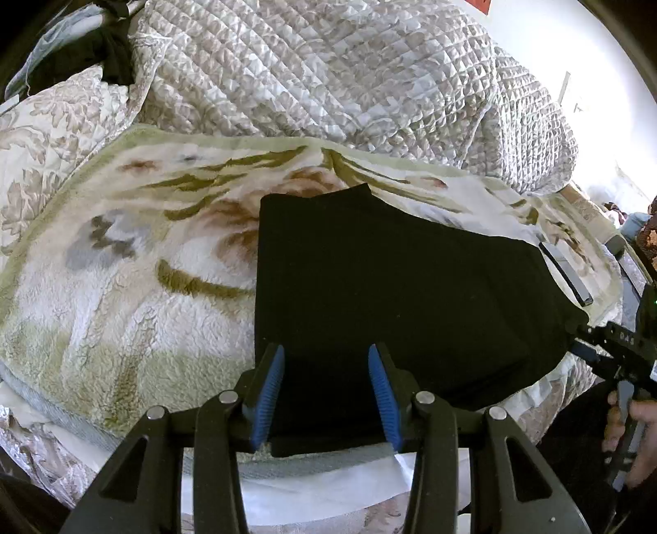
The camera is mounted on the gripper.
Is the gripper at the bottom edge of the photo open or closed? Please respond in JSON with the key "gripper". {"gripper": "open"}
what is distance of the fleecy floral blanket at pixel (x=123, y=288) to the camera about 5.3 inches
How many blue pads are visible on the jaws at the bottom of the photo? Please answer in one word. Two
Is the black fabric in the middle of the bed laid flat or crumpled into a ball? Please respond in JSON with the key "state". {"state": "laid flat"}
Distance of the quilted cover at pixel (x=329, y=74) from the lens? about 15.2 inches
